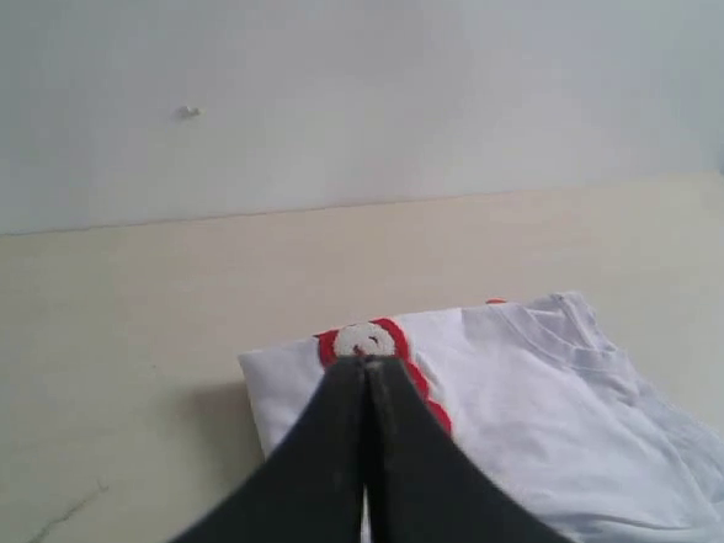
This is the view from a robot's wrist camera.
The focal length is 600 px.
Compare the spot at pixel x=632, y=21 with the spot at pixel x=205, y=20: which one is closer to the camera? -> The spot at pixel x=205, y=20.
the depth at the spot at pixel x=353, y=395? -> 99 millimeters.
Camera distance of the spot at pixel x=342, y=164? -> 726 millimeters.
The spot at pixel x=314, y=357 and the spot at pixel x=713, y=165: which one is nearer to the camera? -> The spot at pixel x=314, y=357.
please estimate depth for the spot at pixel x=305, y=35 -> 610 millimeters.
